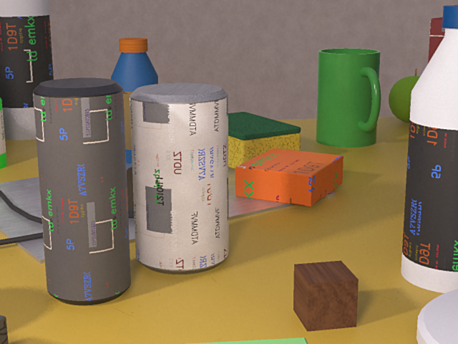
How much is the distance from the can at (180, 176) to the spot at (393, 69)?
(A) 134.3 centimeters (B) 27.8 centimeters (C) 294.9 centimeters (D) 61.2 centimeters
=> (C) 294.9 centimeters
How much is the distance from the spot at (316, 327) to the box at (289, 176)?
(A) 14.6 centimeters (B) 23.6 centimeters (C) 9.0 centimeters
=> (B) 23.6 centimeters
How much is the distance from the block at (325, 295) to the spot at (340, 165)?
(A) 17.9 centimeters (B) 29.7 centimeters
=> (B) 29.7 centimeters
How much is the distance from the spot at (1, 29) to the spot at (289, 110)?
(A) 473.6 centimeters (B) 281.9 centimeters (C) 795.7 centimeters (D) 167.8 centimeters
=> (B) 281.9 centimeters
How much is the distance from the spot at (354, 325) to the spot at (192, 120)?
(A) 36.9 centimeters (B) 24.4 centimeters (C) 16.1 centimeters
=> (C) 16.1 centimeters
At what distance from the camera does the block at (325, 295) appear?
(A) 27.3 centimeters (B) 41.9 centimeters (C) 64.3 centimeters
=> (B) 41.9 centimeters
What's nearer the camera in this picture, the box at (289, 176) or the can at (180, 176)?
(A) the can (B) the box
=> (A) the can
